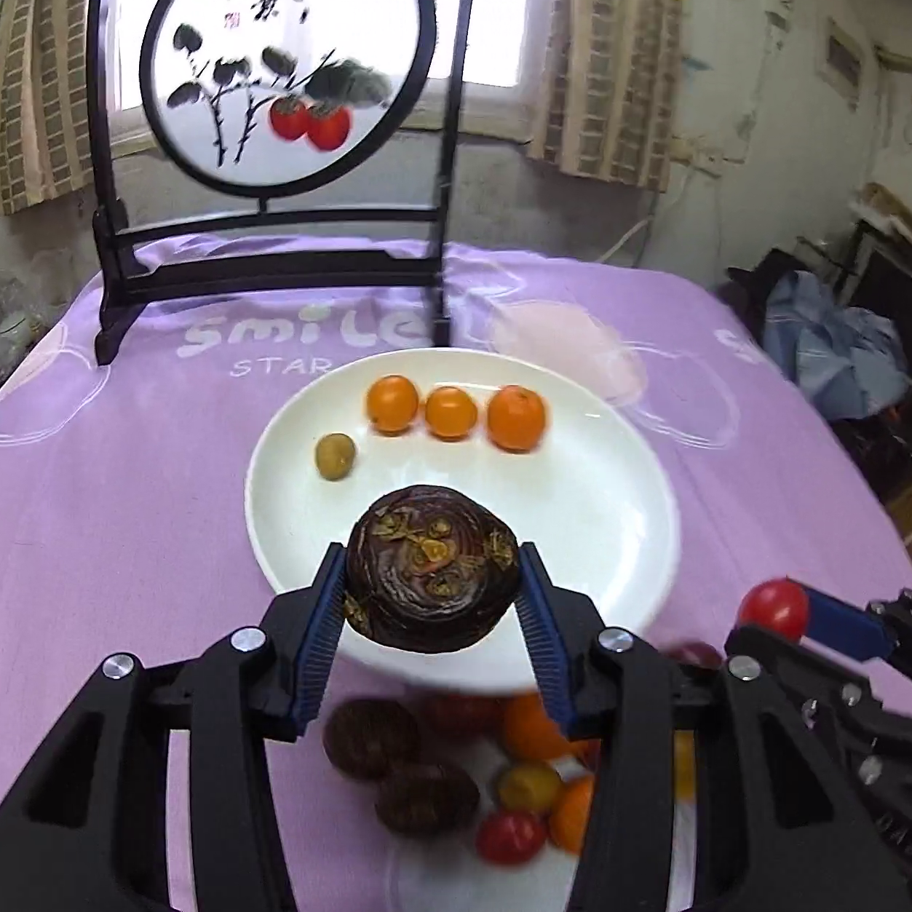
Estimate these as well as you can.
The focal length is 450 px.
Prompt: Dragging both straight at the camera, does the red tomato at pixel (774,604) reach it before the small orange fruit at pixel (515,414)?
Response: Yes

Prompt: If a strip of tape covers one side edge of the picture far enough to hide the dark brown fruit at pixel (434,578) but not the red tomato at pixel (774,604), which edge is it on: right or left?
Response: Left

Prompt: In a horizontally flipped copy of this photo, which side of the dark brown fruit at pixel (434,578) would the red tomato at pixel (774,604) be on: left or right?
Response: Left

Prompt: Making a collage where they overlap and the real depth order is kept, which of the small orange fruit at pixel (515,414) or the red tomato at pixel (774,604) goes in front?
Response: The red tomato

